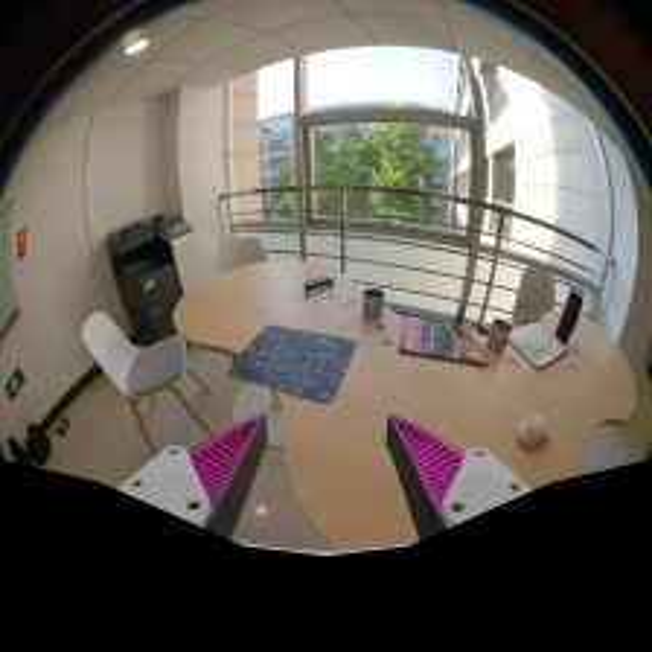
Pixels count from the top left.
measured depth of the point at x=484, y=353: 0.67 metres
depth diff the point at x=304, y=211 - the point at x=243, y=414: 0.80 metres
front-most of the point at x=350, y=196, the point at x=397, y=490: the point at x=397, y=490
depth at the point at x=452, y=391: 0.57 metres
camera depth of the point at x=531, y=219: 1.33 metres
